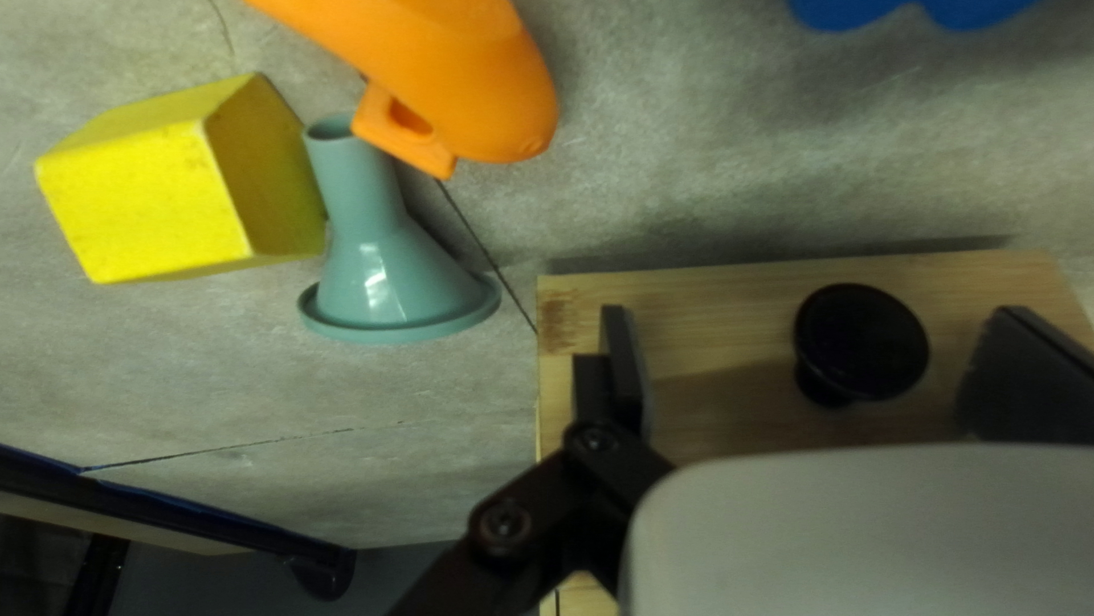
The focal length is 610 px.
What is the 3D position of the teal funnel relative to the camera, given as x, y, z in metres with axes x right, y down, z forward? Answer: (-0.040, -0.013, 0.144)
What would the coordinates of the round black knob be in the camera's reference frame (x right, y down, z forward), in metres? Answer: (0.079, 0.008, 0.153)
